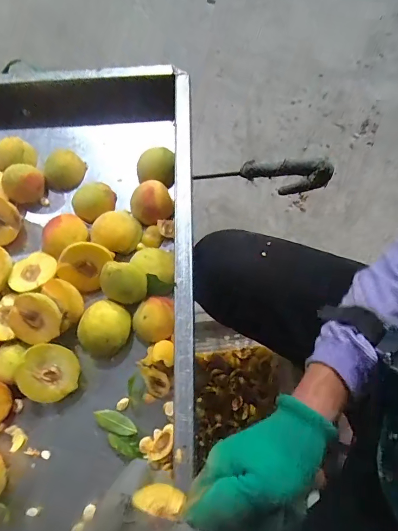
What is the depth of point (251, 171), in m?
0.690
